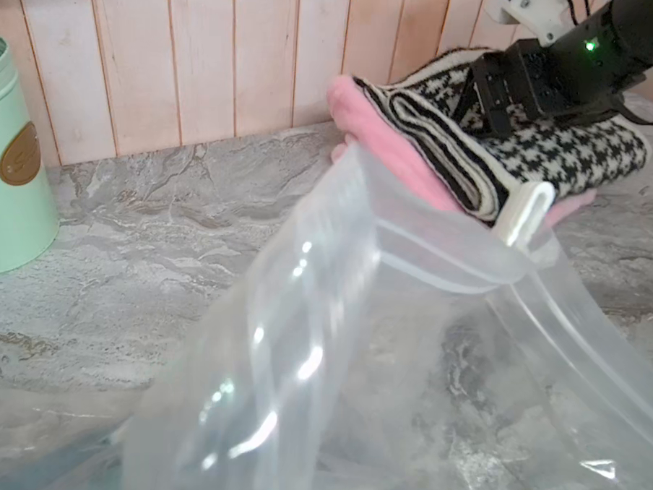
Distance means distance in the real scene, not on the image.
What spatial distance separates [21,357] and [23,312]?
4.0 centimetres

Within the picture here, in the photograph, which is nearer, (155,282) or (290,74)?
(155,282)

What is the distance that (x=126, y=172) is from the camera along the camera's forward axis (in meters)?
0.475

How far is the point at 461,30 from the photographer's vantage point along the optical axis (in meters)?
0.640

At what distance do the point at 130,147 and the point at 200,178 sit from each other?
0.105 m

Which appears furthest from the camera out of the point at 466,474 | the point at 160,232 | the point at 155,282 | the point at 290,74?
the point at 290,74

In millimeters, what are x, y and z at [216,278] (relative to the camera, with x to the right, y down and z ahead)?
(-93, 26, 390)

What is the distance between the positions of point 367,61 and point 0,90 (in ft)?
1.360

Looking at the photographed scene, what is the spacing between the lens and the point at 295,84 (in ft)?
1.874

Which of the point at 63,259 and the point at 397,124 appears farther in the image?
the point at 397,124

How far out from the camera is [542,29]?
45.5cm

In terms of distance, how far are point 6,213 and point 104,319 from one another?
109mm

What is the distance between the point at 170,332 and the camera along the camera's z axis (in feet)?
1.138

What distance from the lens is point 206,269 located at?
395 millimetres

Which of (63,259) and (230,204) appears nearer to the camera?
(63,259)

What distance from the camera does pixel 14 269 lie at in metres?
0.365

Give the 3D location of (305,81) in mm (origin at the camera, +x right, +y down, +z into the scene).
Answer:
(-29, -179, 576)

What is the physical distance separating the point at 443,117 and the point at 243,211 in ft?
0.630

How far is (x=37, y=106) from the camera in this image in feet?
1.466

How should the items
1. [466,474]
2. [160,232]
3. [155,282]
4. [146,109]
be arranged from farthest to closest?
[146,109] → [160,232] → [155,282] → [466,474]

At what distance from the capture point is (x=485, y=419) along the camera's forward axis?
348 mm

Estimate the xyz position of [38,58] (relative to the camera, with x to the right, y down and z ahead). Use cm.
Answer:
(-27.6, -16.7, 42.6)

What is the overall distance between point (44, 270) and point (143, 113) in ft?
0.681
